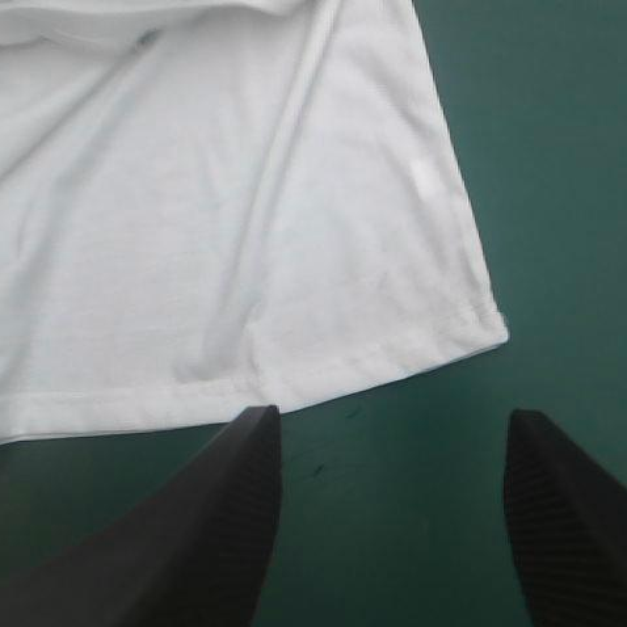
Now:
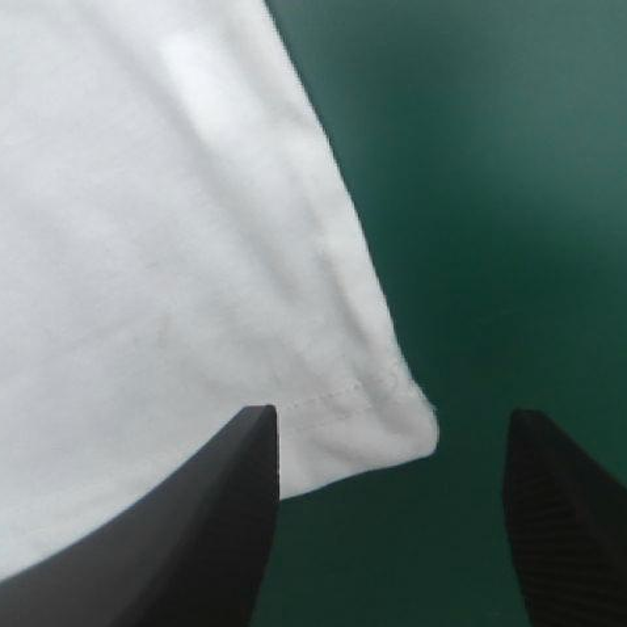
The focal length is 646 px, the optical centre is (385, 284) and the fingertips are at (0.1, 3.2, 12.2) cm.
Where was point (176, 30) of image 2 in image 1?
[417, 157]
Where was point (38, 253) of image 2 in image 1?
[336, 240]
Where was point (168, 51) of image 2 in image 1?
[412, 165]
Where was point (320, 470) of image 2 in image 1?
[450, 352]
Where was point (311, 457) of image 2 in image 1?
[446, 345]
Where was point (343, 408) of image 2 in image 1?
[464, 320]
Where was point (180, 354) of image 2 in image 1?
[388, 292]
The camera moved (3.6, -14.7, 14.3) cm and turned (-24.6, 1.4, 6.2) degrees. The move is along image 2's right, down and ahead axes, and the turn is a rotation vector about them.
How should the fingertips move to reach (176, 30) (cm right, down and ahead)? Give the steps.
Match in image 1: (417, 157)
Lens distortion: small
Without the rotation = (417, 157) rotated by (24.6, -1.4, -6.2) degrees = (372, -182)
Parallax in y = -182 − 30 = -212 px
Pixels from centre = -182 − 284 = -466 px
Depth = (focal length × move down − pixels from centre × move ahead) / parallax = (646 × (-14.7) − (-466) × 14.3) / (-212) = (-9496.2 − (-6663.8)) / (-212) = -2832.4 / (-212) = 13.4 cm
Right of the camera = (x − centre x) × depth / focal length = (176 − 385) × 13.4 / 646 = -4.3 cm
Down from the camera = (y − centre y) × depth / focal length = (30 − 284) × 13.4 / 646 = -5.3 cm
Offset = (right, down, depth) − fingertips = (-4.3, -5.3, 13.4) − (0.1, 3.2, 12.2) = (-4.4, -8.5, 1.2) cm
Between the fingers? no
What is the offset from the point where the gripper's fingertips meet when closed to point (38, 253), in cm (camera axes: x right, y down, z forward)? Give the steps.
Match in image 1: (336, 240)
Lens distortion: small
Without the rotation = (336, 240) rotated by (24.6, -1.4, -6.2) degrees = (291, -59)
Parallax in y = -59 − 253 = -312 px
Pixels from centre = -59 − 284 = -343 px
Depth = (focal length × move down − pixels from centre × move ahead) / parallax = (646 × (-14.7) − (-343) × 14.3) / (-312) = (-9496.2 − (-4904.9)) / (-312) = -4591.3 / (-312) = 14.7 cm
Right of the camera = (x − centre x) × depth / focal length = (38 − 385) × 14.7 / 646 = -7.9 cm
Down from the camera = (y − centre y) × depth / focal length = (253 − 284) × 14.7 / 646 = -0.7 cm
Offset = (right, down, depth) − fingertips = (-7.9, -0.7, 14.7) − (0.1, 3.2, 12.2) = (-8.0, -3.9, 2.5) cm
Between the fingers? no
